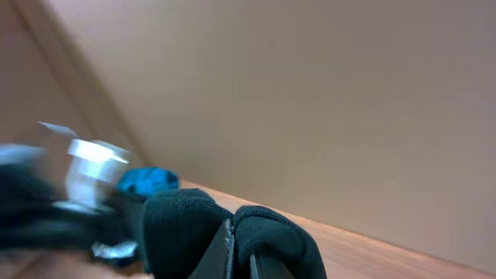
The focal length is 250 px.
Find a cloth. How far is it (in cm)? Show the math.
Pixel: (143, 181)
Edge pixels: (118, 182), (178, 182)
Size in the image = 178 - 118 = 60 px
Physical size: about 18.5 cm
Depth = focal length * physical size / size in the image = 250 * 18.5 / 60 = 77.1 cm
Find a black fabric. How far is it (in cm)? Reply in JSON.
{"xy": [269, 235], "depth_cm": 7.6}
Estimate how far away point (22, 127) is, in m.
0.752
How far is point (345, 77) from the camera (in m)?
0.413
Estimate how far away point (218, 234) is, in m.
0.078
